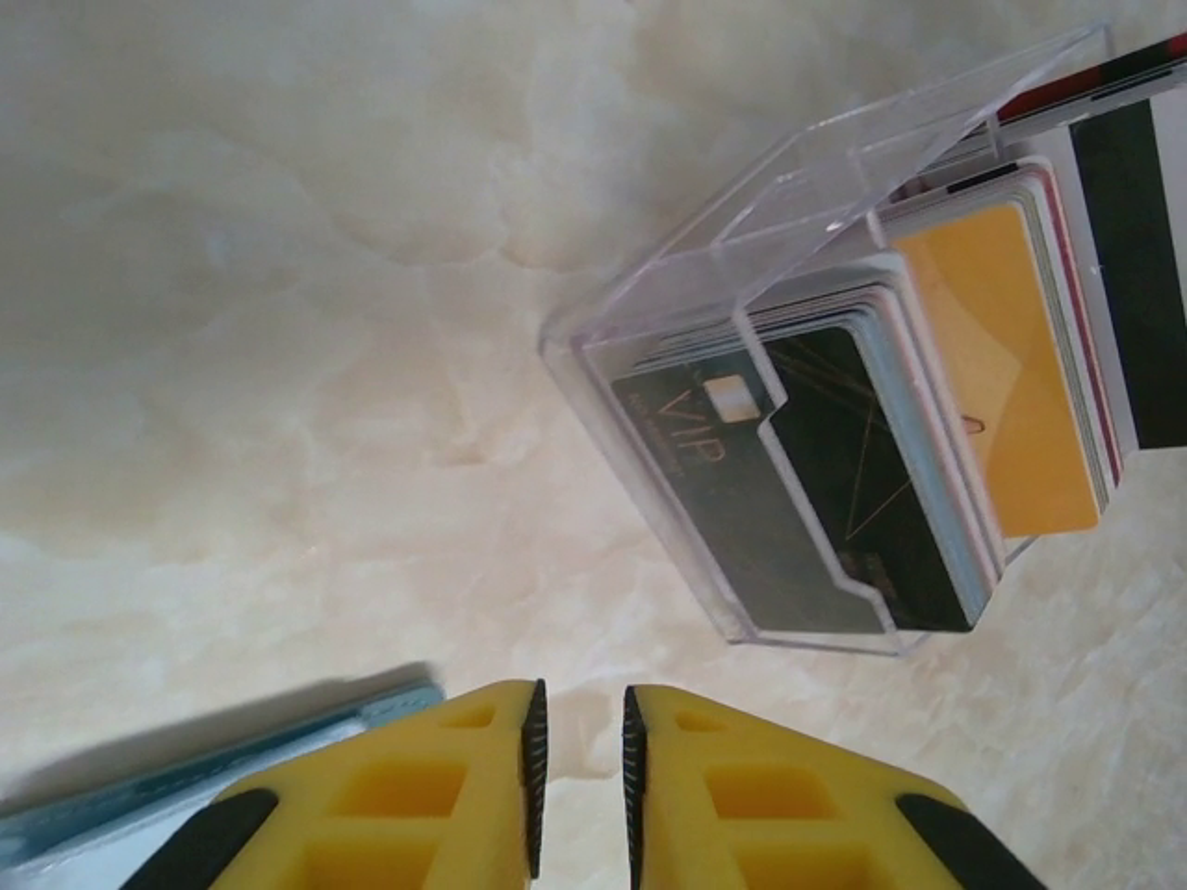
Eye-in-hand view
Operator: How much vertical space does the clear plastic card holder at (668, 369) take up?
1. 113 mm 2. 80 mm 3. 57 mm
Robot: 3
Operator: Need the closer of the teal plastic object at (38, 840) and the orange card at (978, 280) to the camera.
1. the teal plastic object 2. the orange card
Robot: 1
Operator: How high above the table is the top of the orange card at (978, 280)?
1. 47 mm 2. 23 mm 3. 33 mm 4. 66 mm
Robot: 4
